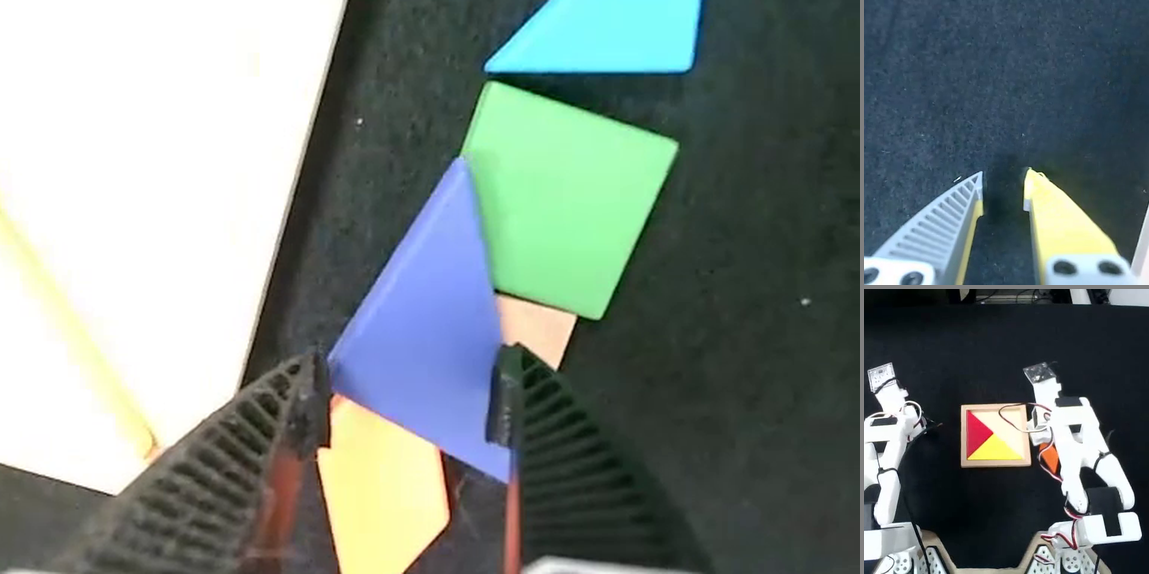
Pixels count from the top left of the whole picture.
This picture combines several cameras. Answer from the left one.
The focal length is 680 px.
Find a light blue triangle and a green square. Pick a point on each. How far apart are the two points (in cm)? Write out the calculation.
Light blue triangle: at (620, 9), depth ≈ 11.5 cm
Green square: at (568, 195), depth ≈ 12.7 cm
Difference in the image plane ≈ 3.0 cm
Depth difference = 12.7 − 11.5 = 1.2 cm
Total distance = √(difference in the image plane² + depth difference²) = √(3.0² + 1.2²) = 3.2 cm
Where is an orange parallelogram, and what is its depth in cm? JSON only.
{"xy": [380, 495], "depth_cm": 14.0}
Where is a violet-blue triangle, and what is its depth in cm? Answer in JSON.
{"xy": [417, 323], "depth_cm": 12.6}
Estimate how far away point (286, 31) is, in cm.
12.2
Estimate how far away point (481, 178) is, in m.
0.12
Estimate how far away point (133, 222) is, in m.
0.13
